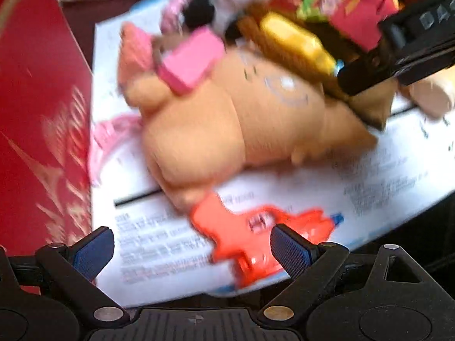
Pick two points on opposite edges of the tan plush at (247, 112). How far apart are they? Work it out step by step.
Physical size ≈ 11.1 cm
Edge pixels: (227, 51), (266, 165)
Size in pixels = √((266 - 227)² + (165 - 51)²) = 120 px
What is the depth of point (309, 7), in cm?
28.3
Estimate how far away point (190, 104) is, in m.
0.24
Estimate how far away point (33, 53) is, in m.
0.24
